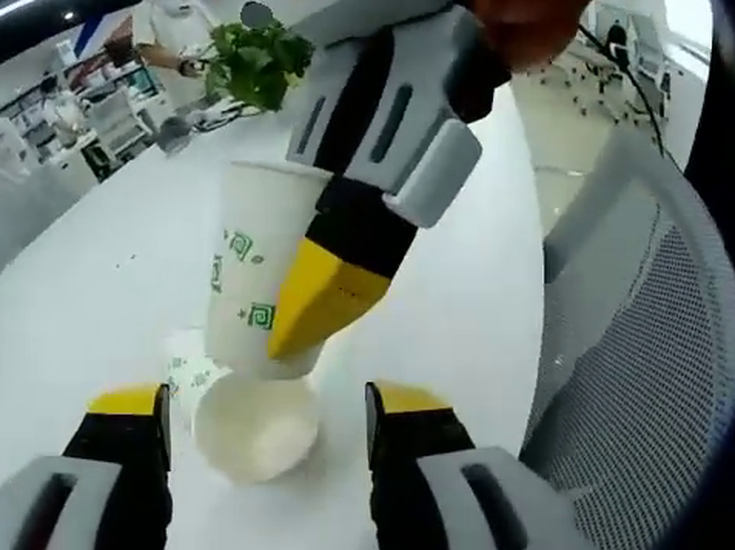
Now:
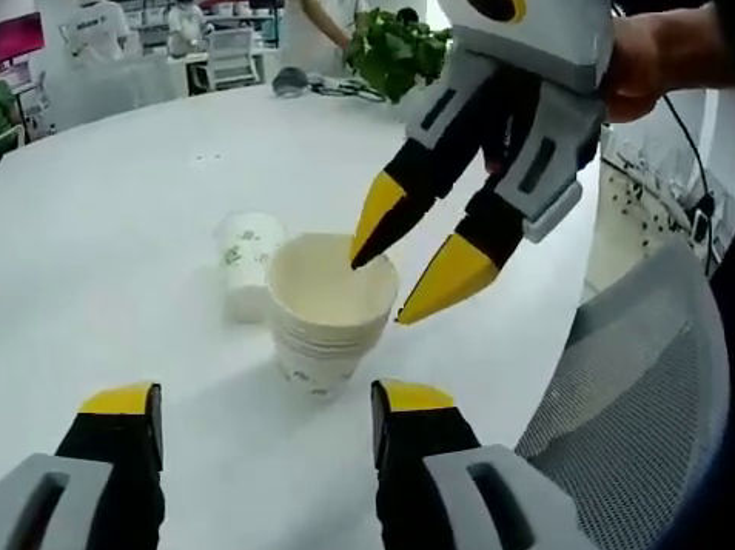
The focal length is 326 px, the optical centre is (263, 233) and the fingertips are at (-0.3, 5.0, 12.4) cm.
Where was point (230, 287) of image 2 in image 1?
[189, 411]
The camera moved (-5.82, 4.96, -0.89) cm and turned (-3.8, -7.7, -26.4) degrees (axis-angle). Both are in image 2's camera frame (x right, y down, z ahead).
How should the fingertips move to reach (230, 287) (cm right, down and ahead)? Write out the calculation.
Match in image 1: (189, 411)
Lens distortion: too large to triangulate
Estimated depth: about 26.3 cm
Right of the camera = (x - centre x) * depth / focal length = (230 - 263) * 26.3 / 326 = -2.7 cm
Down from the camera = (y - centre y) * depth / focal length = (287 - 233) * 26.3 / 326 = 4.4 cm
Offset = (right, down, depth) - fingertips = (-2.7, 4.4, 26.3) - (-0.3, 5.0, 12.4) = (-2.4, -0.6, 13.9) cm
If I closed now, would that point be between the fingertips? no
